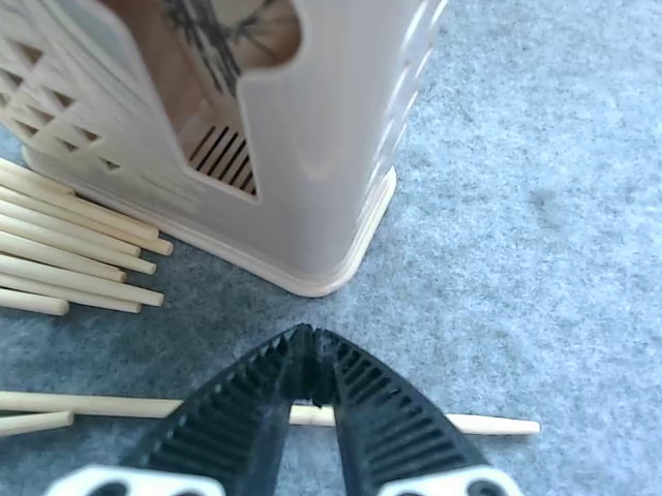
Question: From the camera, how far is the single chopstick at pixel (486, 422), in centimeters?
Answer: 15.8 centimeters.

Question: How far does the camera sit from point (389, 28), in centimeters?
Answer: Approximately 7.3 centimeters.

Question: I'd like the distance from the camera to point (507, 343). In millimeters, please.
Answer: About 171 millimeters.

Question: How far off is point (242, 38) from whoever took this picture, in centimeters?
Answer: Estimated at 7.8 centimeters.

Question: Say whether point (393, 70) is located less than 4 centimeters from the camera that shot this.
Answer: No.

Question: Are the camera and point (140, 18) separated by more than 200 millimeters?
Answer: No.

